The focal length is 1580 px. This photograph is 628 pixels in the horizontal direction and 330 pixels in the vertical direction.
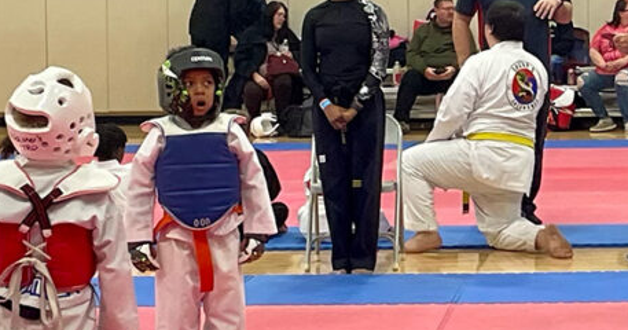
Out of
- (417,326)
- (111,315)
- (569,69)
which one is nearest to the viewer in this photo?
(111,315)

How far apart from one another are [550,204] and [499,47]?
2296 millimetres

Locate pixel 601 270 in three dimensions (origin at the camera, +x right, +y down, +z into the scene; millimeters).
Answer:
(1633, 599, 8906)

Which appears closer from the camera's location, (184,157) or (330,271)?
(184,157)

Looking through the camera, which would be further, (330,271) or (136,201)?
(330,271)

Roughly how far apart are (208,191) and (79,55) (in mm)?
13450

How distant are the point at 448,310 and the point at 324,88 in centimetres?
160

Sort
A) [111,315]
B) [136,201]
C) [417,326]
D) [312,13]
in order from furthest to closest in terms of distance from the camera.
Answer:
[312,13] > [417,326] > [136,201] > [111,315]

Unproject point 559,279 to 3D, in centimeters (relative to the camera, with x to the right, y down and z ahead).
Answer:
(135, 63, 859)

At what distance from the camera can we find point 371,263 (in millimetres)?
9069

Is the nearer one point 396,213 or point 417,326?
point 417,326

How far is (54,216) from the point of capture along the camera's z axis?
4730mm

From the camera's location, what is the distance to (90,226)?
4753mm

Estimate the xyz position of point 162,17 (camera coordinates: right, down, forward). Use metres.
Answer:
(-1.78, -1.75, 18.93)

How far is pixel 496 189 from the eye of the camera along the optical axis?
9.51m

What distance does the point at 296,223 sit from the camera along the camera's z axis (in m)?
10.9

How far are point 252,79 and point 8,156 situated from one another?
8327 millimetres

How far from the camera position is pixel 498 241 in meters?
9.69

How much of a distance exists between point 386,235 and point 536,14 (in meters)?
1.66

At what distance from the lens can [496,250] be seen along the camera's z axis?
9748mm

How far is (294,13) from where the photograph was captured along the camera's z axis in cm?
1869

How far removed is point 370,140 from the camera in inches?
349

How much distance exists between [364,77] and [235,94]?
332 inches
